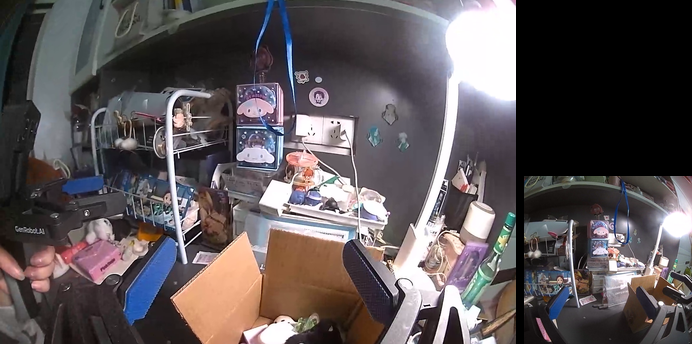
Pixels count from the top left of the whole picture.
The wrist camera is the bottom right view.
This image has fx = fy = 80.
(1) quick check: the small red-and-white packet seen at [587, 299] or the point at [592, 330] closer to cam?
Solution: point at [592, 330]
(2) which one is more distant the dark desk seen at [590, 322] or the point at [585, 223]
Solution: point at [585, 223]
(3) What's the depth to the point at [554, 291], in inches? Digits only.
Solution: 10.2
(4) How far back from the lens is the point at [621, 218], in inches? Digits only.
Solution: 19.2
